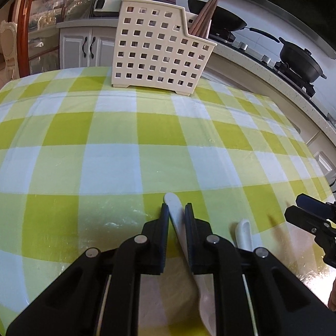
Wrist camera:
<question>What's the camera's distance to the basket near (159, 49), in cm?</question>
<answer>It's about 18.2 centimeters away.</answer>
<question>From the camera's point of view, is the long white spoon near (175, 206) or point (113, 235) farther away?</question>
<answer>The long white spoon near (175, 206) sits farther back.</answer>
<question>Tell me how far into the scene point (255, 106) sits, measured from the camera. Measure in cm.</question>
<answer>I'd say 33.6 centimeters.</answer>
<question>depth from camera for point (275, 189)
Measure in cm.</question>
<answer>18.4 centimeters from the camera.</answer>
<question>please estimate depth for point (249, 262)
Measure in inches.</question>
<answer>2.4 inches from the camera.</answer>
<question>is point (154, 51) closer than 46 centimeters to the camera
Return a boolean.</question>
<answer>True</answer>
